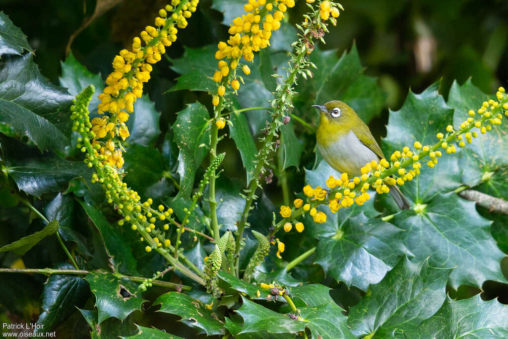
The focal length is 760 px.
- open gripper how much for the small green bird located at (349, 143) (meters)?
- 0.05 m
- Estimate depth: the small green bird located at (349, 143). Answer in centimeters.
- 64 cm
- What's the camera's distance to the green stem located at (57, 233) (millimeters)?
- 550 mm
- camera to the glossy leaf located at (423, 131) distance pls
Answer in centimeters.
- 65 cm
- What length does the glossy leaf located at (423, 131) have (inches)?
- 4 in
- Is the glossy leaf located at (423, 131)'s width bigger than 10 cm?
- No
